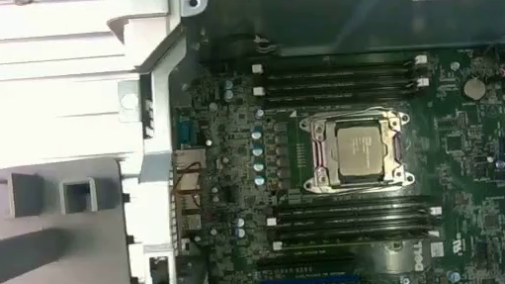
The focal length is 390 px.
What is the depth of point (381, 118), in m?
0.357
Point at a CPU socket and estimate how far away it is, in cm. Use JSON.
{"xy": [357, 151], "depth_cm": 35.3}
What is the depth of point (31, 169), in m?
0.365
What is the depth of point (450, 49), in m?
0.366
